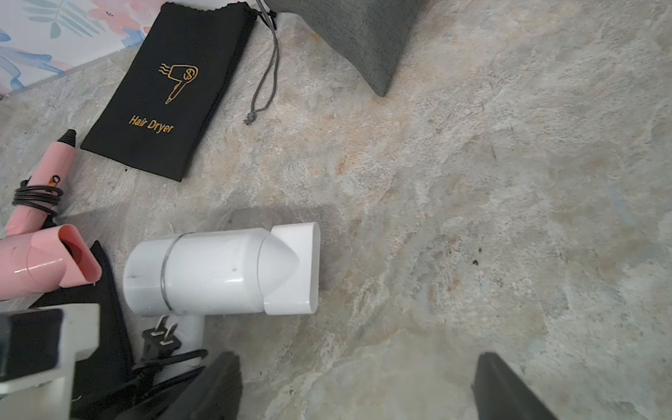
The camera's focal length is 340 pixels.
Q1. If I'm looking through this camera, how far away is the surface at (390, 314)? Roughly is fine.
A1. 12in.

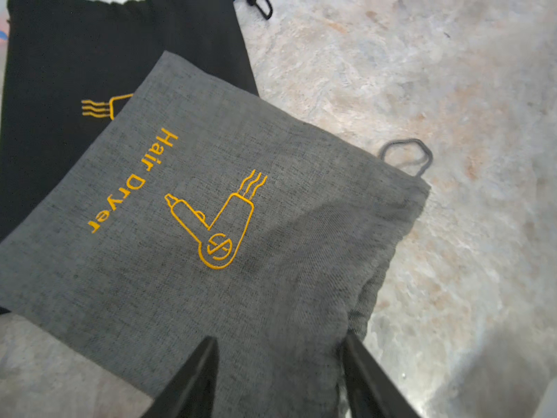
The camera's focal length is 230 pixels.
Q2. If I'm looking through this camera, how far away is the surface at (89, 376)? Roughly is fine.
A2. 6in.

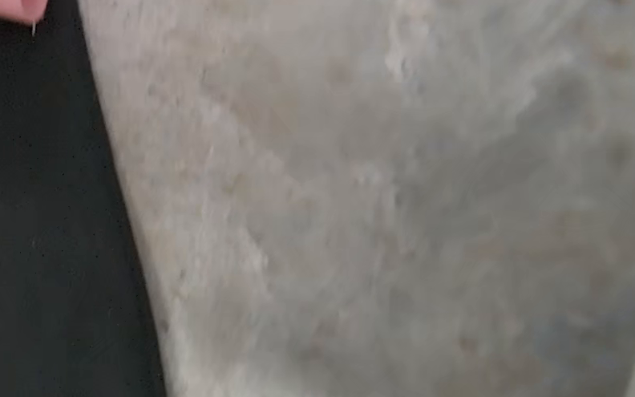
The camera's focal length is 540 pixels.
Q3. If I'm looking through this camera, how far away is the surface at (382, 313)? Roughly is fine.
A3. 7in.

